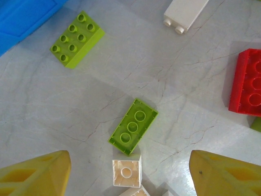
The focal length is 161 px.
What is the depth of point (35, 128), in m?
0.23
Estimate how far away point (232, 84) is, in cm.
17.8
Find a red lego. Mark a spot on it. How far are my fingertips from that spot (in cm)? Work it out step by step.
Where the fingertips would meet: pixel (129, 159), depth ~ 9.3 cm
Red lego: pixel (247, 83), depth ~ 15.7 cm
Forward = object depth - fingertip depth = 15.7 - 9.3 = 6.4 cm
Right of the fingertips ~ 11.7 cm
Down from the fingertips ~ -5.0 cm
Distance = sqrt(forward**2 + right**2 + down**2) = sqrt(6.4**2 + 11.7**2 + (-5.0)**2) = 14.2 cm
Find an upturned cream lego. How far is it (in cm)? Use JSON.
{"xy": [127, 172], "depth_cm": 18.3}
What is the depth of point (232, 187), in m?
0.06
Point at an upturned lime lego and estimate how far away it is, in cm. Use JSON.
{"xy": [133, 126], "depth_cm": 19.1}
